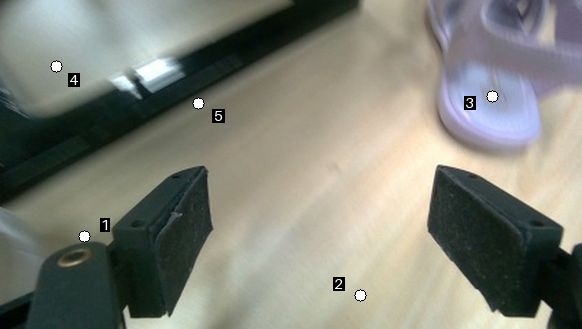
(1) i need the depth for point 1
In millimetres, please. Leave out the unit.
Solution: 126
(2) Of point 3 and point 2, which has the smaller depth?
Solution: point 2
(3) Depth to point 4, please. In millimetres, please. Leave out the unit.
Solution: 175
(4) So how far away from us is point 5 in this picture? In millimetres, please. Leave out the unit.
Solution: 170
